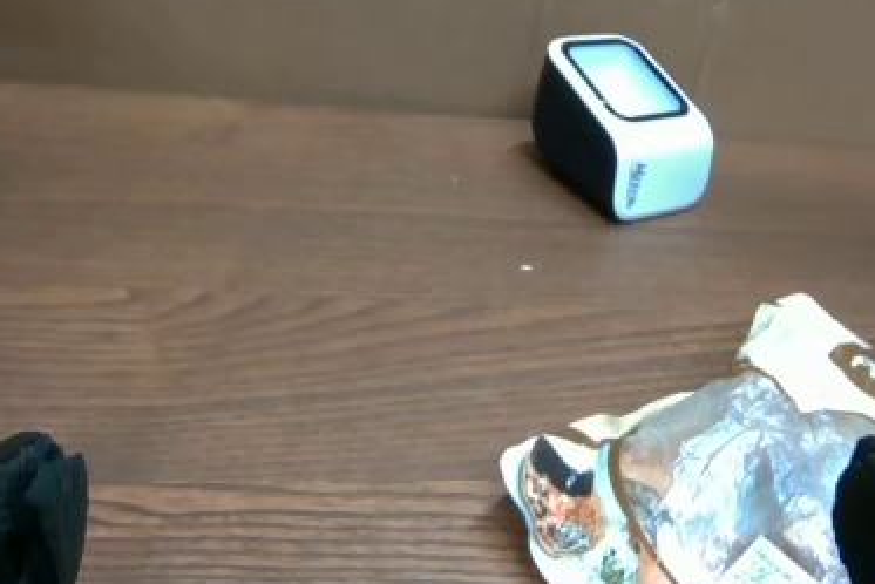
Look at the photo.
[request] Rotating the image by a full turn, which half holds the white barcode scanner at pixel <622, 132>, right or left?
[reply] Right
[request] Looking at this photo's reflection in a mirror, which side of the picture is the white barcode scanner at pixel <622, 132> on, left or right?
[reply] Left
